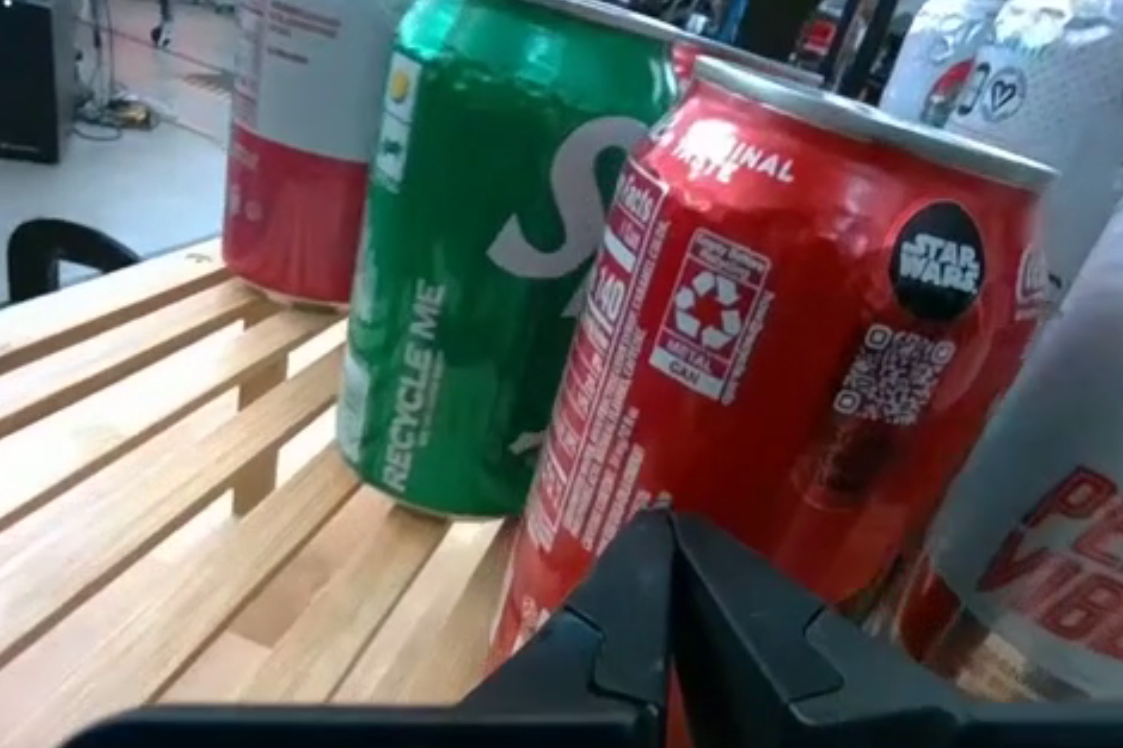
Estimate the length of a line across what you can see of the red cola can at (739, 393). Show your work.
Physical size ≈ 6.1 cm
Opposite edges: (574, 345), (957, 457)
Apparent size = sqrt((957 - 574)^2 + (457 - 345)^2) = 399 px
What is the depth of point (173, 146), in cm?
351.9
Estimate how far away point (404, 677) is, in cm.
15.6
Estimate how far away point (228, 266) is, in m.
0.295
